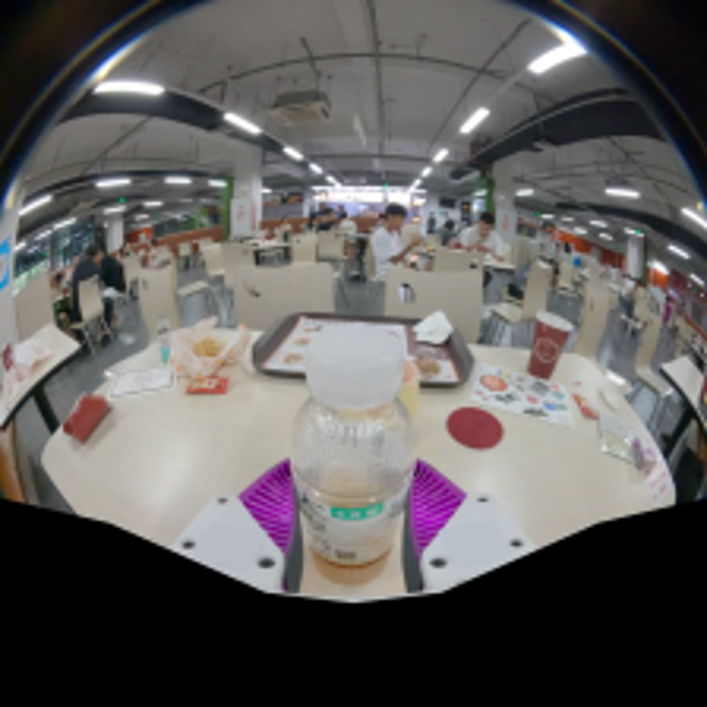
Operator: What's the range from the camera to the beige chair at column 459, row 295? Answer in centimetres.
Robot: 86.3
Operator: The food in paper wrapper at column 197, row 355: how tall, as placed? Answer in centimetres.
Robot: 6.4
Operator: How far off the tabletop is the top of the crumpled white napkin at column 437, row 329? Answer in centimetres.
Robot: 3.9
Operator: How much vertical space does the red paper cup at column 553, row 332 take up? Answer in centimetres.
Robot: 11.9
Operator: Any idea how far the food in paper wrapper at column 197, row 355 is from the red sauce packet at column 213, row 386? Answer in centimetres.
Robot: 9.1
